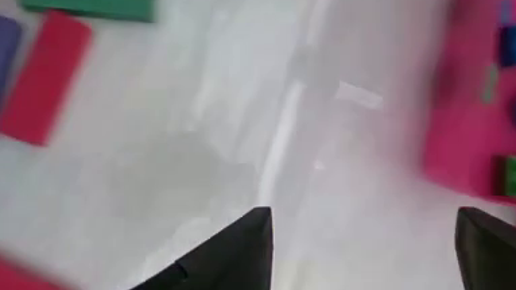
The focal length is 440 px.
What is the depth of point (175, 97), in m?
0.28
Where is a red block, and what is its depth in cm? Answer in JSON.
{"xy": [35, 103], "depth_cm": 24.4}
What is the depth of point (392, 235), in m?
0.33
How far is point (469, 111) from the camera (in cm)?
28.4
